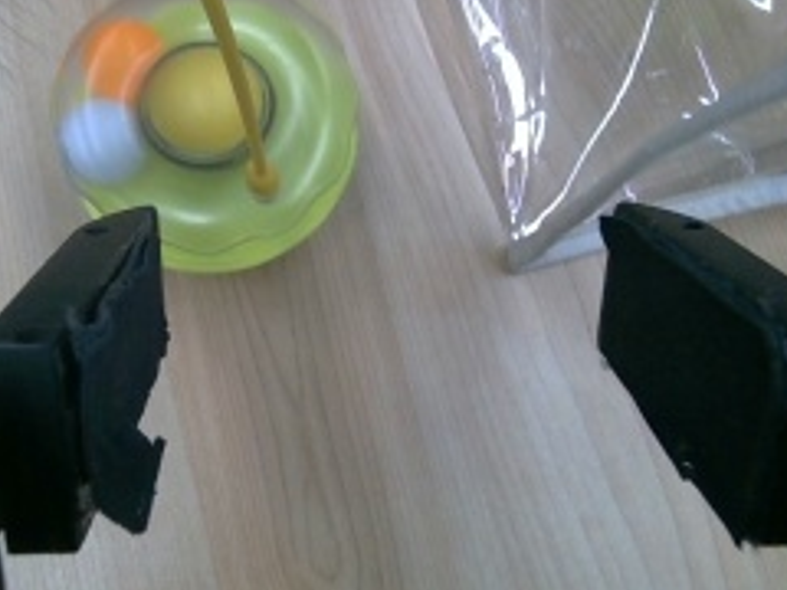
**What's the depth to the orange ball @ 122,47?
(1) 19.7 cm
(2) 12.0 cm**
1

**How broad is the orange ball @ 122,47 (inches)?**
0.7 in.

